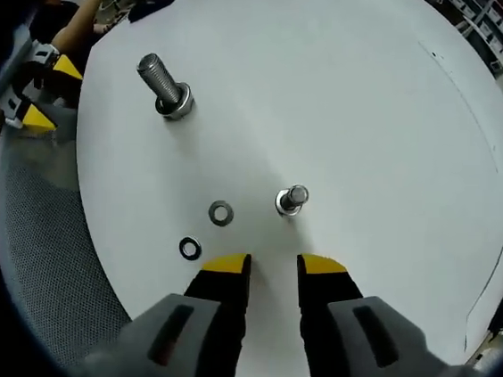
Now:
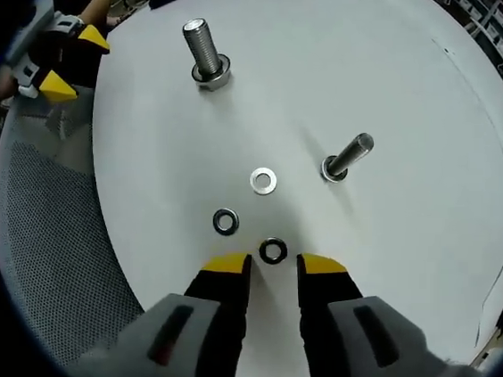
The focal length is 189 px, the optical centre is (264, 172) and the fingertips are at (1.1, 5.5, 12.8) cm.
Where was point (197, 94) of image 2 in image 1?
[162, 124]
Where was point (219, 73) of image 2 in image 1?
[181, 103]
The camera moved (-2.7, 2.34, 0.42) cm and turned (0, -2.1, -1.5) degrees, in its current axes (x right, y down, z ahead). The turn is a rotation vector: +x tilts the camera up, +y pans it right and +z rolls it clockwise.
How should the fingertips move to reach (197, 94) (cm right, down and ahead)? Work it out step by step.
Match in image 1: (162, 124)
Lens distortion: too large to triangulate
Estimated depth ≈ 15.8 cm
Right of the camera ≈ -6.3 cm
Down from the camera ≈ -7.3 cm
Offset = (right, down, depth) − fingertips = (-6.3, -7.3, 15.8) − (1.1, 5.5, 12.8) = (-7.4, -12.8, 3.0) cm
If I closed now, would that point be between the fingertips? no
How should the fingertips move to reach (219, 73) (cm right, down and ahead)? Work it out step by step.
Match in image 1: (181, 103)
Lens distortion: too large to triangulate
Estimated depth ≈ 14.3 cm
Right of the camera ≈ -3.9 cm
Down from the camera ≈ -8.6 cm
Offset = (right, down, depth) − fingertips = (-3.9, -8.6, 14.3) − (1.1, 5.5, 12.8) = (-5.0, -14.1, 1.5) cm
If I closed now, would that point be between the fingertips? no
